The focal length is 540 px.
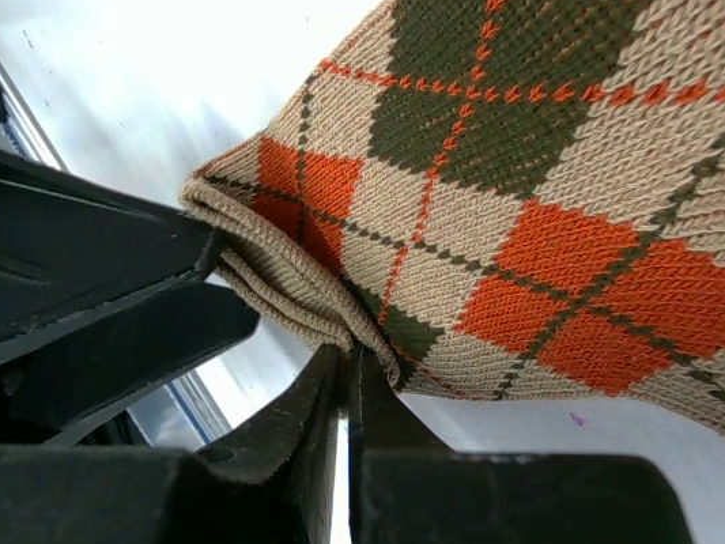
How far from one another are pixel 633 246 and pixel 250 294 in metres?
0.102

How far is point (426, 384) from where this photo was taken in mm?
130

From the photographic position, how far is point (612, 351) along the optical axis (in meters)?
0.088

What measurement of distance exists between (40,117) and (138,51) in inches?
7.79

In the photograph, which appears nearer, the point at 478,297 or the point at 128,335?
the point at 478,297

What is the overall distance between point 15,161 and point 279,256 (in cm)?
6.5

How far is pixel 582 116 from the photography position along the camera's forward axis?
73mm

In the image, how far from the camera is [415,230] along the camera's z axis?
0.352ft

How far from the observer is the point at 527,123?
8.0 centimetres

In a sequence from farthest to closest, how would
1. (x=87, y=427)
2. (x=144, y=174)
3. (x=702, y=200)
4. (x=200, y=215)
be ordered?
(x=144, y=174)
(x=87, y=427)
(x=200, y=215)
(x=702, y=200)

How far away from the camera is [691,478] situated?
0.303 ft

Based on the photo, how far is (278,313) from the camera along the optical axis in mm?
150

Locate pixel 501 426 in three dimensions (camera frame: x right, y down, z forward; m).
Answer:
(0.034, 0.037, 0.128)

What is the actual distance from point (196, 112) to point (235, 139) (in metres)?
0.022

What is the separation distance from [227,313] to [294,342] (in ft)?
0.107

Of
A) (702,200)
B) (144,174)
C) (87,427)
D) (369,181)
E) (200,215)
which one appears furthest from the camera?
(144,174)

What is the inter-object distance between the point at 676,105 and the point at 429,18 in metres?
0.039

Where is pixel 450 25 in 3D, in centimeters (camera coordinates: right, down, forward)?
(1.3, -3.7, 8.2)

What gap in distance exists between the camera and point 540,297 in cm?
9.3

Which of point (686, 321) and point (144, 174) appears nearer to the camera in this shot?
point (686, 321)

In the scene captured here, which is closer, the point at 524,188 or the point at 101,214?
the point at 524,188

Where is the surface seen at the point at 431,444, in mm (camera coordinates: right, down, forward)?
(10, 26, 79)

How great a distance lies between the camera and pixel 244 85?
0.462 feet
